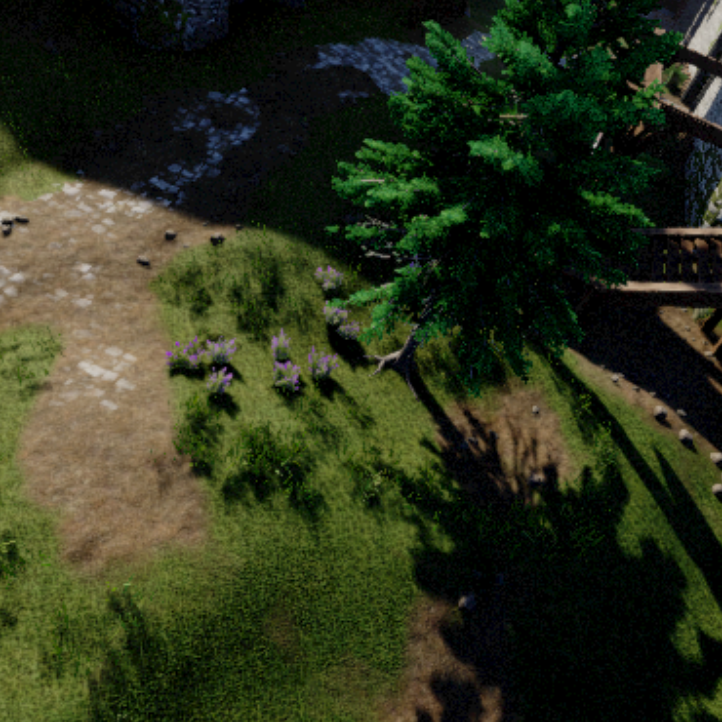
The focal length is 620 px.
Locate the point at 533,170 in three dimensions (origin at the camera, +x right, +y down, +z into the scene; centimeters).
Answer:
(251, -276, 848)

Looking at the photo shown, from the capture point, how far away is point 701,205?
938 inches

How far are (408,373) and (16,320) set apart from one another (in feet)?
27.0

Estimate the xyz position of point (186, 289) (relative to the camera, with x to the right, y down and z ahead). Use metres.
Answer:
(-3.97, -1.78, 15.14)

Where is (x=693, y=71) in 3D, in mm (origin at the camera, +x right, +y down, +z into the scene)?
(22784, -19766, 37669)

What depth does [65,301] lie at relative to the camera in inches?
566

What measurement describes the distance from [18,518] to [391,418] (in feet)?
21.7

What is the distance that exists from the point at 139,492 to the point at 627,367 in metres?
11.8

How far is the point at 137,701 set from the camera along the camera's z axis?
31.8 ft

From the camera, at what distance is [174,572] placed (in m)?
10.6

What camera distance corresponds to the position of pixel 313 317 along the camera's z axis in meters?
15.0

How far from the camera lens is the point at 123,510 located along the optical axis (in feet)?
36.1

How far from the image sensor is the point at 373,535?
11.7 m

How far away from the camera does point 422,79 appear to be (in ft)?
29.1

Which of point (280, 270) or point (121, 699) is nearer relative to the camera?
point (121, 699)

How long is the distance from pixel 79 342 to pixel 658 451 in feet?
41.7

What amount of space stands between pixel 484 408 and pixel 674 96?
34.4 metres

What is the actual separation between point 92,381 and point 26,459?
6.35 ft

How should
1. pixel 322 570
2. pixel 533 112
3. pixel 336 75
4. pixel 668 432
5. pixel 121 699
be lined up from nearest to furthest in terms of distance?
pixel 533 112, pixel 121 699, pixel 322 570, pixel 668 432, pixel 336 75

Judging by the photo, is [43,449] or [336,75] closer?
[43,449]

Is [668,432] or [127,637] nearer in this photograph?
[127,637]

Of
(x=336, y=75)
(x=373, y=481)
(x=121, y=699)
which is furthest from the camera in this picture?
(x=336, y=75)

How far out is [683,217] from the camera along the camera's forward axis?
25345mm
